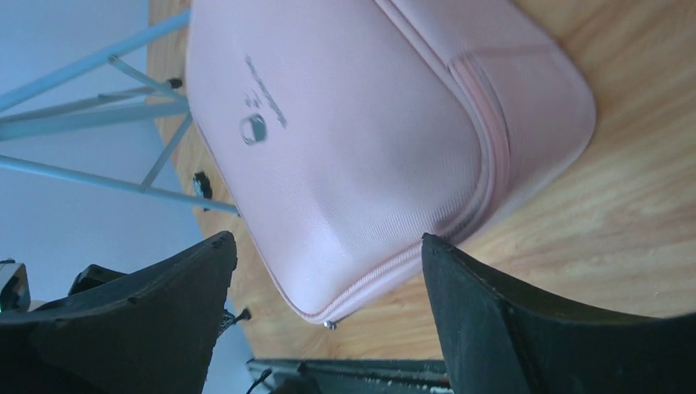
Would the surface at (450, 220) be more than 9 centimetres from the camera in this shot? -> Yes
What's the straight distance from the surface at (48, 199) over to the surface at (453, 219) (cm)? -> Around 97.5 centimetres
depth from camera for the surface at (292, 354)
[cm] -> Around 60.4 centimetres
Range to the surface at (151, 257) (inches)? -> Around 33.6 inches
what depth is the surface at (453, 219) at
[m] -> Around 0.129 metres
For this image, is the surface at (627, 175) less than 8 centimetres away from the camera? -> No
